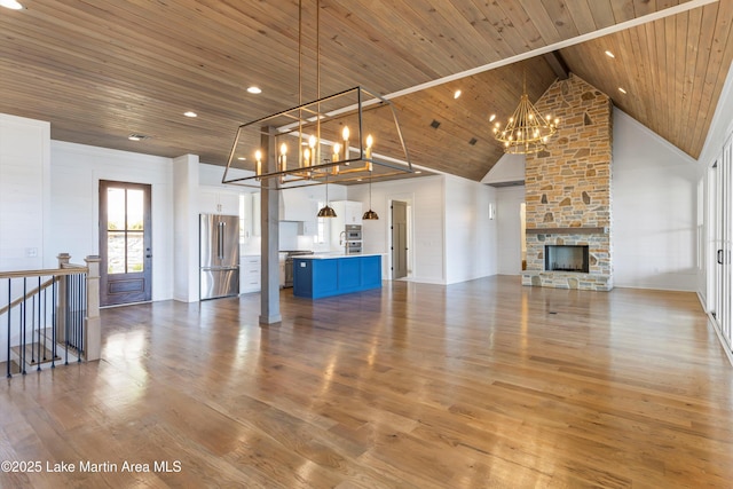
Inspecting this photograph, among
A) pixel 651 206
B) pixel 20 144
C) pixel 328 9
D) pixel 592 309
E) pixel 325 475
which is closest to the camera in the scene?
pixel 325 475

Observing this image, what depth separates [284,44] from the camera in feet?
11.4

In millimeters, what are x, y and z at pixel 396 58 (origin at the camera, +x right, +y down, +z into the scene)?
(295, -1802, 3760)

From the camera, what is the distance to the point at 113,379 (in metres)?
3.45

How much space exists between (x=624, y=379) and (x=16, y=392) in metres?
5.12

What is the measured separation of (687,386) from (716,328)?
2.61 m

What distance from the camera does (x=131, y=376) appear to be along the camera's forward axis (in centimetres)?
353

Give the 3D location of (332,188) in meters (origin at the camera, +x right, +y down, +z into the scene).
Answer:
(-1.00, -1.65, 11.41)

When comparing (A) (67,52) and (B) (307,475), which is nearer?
(B) (307,475)

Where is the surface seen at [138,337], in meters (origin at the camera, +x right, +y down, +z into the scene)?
(-2.90, 1.18, 4.91)

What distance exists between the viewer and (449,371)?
361cm

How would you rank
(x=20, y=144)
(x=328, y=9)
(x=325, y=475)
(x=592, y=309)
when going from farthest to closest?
(x=592, y=309) → (x=20, y=144) → (x=328, y=9) → (x=325, y=475)

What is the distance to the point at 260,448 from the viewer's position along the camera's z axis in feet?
7.63

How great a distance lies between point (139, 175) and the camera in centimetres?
737

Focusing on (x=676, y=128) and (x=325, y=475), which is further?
(x=676, y=128)

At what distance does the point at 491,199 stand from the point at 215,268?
8.52 metres

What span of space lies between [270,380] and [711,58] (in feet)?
16.3

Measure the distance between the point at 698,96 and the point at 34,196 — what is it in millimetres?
8399

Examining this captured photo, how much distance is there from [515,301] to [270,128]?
5352 mm

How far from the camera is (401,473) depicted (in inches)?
81.6

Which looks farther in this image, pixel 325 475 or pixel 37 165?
pixel 37 165

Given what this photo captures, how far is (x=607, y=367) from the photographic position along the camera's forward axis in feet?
12.1

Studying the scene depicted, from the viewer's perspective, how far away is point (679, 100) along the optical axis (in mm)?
5207
